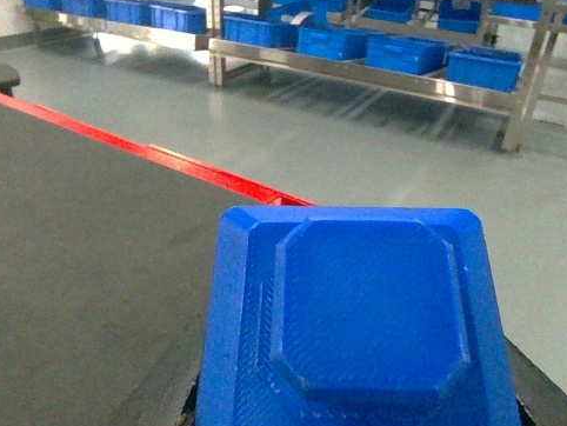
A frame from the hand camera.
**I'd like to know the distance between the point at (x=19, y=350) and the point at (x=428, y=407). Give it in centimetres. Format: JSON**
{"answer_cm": 36.9}

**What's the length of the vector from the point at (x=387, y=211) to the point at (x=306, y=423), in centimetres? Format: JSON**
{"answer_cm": 3.4}

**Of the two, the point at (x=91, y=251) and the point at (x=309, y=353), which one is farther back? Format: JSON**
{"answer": "point at (x=91, y=251)"}

